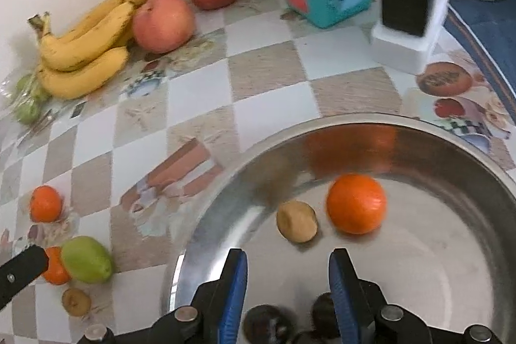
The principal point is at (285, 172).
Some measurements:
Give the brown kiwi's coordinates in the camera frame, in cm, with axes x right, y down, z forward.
(0.7, 2.5, 18.0)
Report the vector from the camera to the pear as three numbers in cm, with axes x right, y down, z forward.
(-15.4, 6.1, 19.2)
